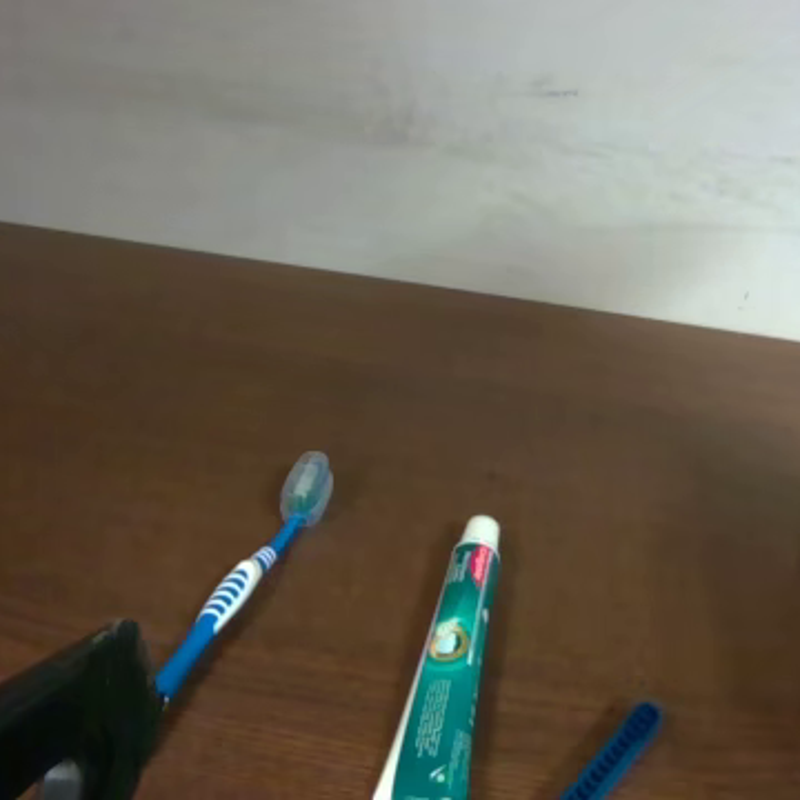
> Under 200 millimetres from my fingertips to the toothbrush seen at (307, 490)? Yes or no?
No
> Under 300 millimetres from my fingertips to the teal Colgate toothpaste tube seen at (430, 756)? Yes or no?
Yes
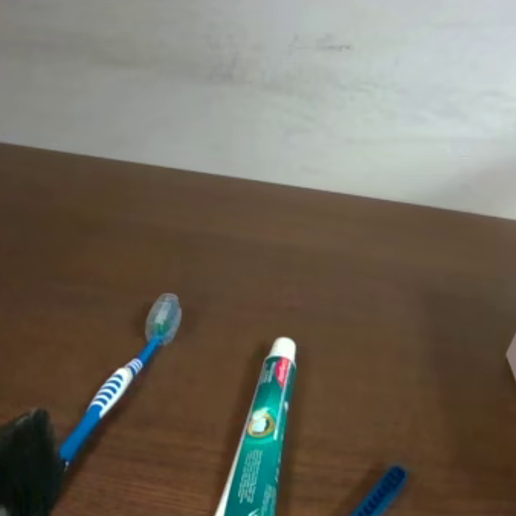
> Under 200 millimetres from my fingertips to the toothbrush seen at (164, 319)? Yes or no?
No
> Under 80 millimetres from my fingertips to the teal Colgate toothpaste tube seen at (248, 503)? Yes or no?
No
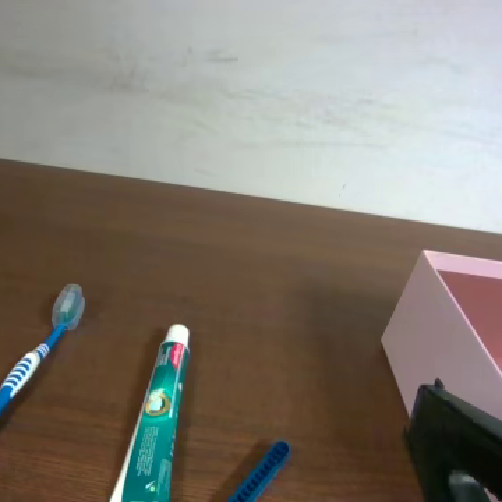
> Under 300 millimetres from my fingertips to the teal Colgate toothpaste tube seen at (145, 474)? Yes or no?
Yes
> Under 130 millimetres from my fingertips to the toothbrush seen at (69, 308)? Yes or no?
No
